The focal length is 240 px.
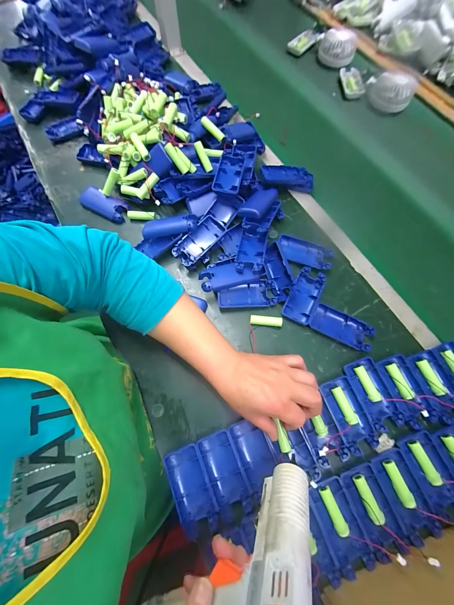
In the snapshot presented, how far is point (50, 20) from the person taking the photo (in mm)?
535

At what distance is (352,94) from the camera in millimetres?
562

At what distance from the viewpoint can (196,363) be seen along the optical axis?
29.3 cm

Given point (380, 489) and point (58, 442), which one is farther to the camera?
point (380, 489)

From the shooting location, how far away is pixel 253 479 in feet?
1.00

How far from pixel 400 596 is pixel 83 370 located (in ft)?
1.25

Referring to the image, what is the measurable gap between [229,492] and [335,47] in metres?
0.93

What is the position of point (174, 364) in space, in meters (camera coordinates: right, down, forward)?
(-0.080, 0.094, 0.358)

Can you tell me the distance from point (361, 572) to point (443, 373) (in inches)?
10.74

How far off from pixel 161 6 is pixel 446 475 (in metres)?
1.21

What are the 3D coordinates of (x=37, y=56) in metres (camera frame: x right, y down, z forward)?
(-0.452, -0.587, 0.564)

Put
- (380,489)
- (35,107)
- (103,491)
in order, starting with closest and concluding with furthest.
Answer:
1. (103,491)
2. (380,489)
3. (35,107)

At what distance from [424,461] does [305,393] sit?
196 mm

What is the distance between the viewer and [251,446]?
0.32 metres

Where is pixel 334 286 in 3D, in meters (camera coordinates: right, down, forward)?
(0.183, -0.027, 0.403)

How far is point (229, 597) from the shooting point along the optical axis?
0.20 metres

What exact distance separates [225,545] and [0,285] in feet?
1.05

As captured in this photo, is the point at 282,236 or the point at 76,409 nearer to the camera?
the point at 76,409

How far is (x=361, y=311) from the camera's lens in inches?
15.40

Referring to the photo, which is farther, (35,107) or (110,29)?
(110,29)

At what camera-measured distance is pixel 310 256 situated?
0.42 m

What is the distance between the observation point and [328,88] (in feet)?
1.88

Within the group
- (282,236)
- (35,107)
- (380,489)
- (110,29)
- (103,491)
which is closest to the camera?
(103,491)
